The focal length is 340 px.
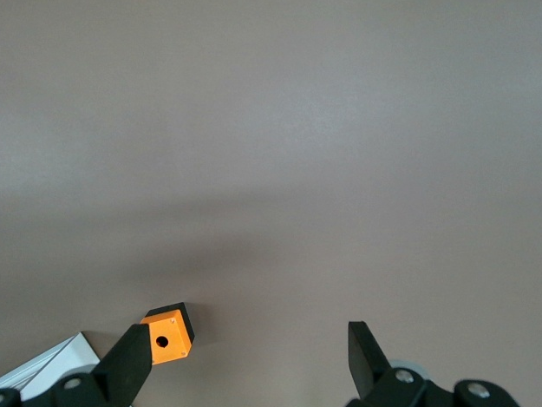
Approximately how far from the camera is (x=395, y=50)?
1.865 feet

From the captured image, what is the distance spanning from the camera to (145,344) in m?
0.15

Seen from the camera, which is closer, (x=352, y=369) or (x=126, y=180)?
(x=352, y=369)

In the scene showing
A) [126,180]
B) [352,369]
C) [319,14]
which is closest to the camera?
[352,369]

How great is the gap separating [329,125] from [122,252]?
442 mm

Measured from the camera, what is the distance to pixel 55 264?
24.52 inches

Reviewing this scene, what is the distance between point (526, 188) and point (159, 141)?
665mm

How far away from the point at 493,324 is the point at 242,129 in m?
0.60

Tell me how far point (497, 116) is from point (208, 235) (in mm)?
554

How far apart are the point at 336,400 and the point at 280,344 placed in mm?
165

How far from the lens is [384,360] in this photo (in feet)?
0.38

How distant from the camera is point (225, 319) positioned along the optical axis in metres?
0.64

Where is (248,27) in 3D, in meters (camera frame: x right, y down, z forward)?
(-0.038, -0.296, 0.564)

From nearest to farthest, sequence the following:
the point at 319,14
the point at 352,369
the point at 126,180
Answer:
the point at 352,369, the point at 319,14, the point at 126,180

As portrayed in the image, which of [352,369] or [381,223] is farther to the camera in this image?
[381,223]

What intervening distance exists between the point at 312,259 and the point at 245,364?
24.9 centimetres

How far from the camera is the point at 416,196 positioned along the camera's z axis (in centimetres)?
60.5

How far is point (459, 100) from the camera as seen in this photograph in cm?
58.0

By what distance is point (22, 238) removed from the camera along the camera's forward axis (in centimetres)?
61.6

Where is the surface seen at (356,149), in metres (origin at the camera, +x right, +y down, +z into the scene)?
(0.152, -0.095, 0.593)

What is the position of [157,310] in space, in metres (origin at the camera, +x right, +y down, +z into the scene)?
(-0.215, 0.202, 0.631)

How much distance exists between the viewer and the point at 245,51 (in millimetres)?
569
